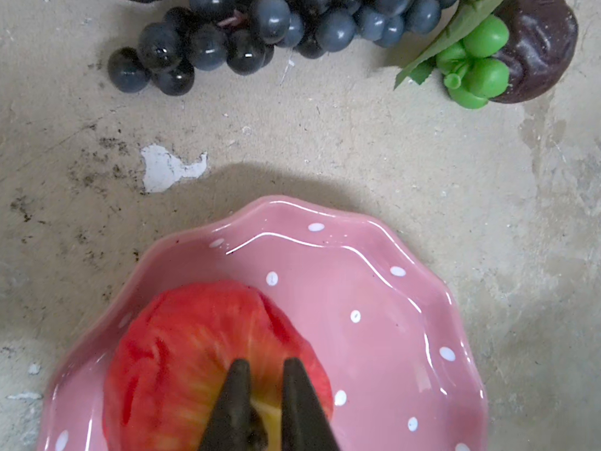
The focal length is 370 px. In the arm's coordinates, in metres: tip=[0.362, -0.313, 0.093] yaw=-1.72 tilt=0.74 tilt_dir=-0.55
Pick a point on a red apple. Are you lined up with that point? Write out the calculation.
Red apple: pixel (204, 326)
Where the gripper would land if it went straight down: (265, 382)
Gap right in the picture: about -0.014 m
Gap up in the picture: about 0.013 m
Picture right, in the arm's axes = (cos(yaw), sin(yaw)) = (cos(-1.72), sin(-1.72)) = (-0.149, -0.989)
Picture up, in the arm's axes = (-sin(yaw), cos(yaw)) = (0.989, -0.149)
Move = gap right * picture right + gap up * picture up = -0.014 * (-0.149, -0.989) + 0.013 * (0.989, -0.149) = (0.015, 0.012) m
New position = tip + move = (0.362, -0.313) + (0.015, 0.012) = (0.377, -0.301) m
Length of the move = sqrt(0.015^2 + 0.012^2) = 0.019 m
Lined up (within 0.02 m)? 0.019 < 0.02, so yes
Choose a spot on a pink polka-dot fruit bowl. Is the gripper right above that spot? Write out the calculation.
Pink polka-dot fruit bowl: pixel (372, 308)
Where the gripper would land if it went straight down: (265, 382)
Gap right in the picture: about 0.079 m
Gap up in the picture: about 0.006 m
Picture right, in the arm's axes = (cos(yaw), sin(yaw)) = (cos(-1.72), sin(-1.72)) = (-0.149, -0.989)
Picture up, in the arm's axes = (-sin(yaw), cos(yaw)) = (0.989, -0.149)
Move = gap right * picture right + gap up * picture up = 0.079 * (-0.149, -0.989) + 0.006 * (0.989, -0.149) = (-0.006, -0.079) m
New position = tip + move = (0.362, -0.313) + (-0.006, -0.079) = (0.356, -0.392) m
Length of the move = sqrt((-0.006)^2 + (-0.079)^2) = 0.079 m
Lined up (within 0.02 m)? 0.079 >= 0.02, so no
